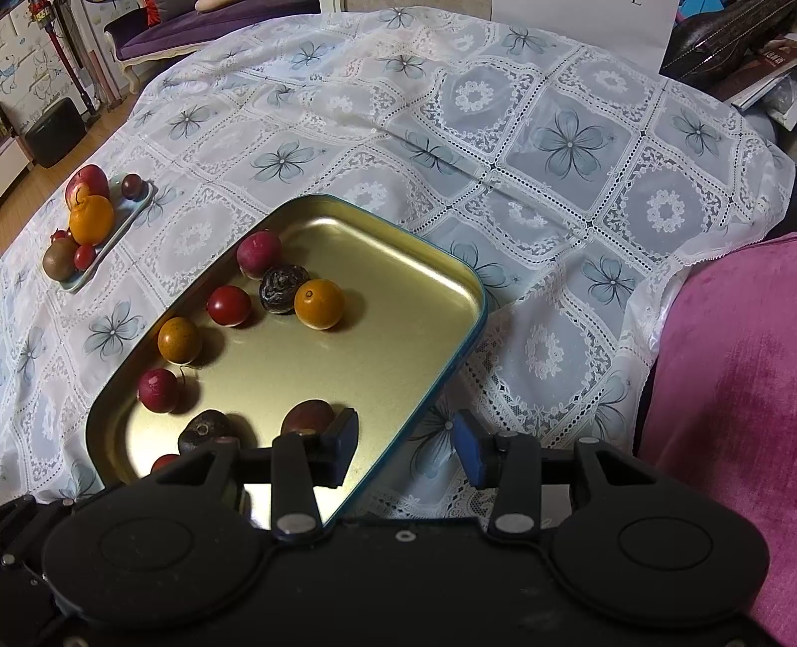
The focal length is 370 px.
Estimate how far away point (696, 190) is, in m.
0.28
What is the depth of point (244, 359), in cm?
26.8
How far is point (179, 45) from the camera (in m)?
1.10
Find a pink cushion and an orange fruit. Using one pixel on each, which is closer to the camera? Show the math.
Pink cushion: at (721, 391), depth ≈ 17.2 cm
Orange fruit: at (319, 299), depth ≈ 24.9 cm
Depths: 17.2 < 24.9
Closer: pink cushion
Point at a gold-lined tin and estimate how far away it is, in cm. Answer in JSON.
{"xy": [416, 306], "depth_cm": 27.6}
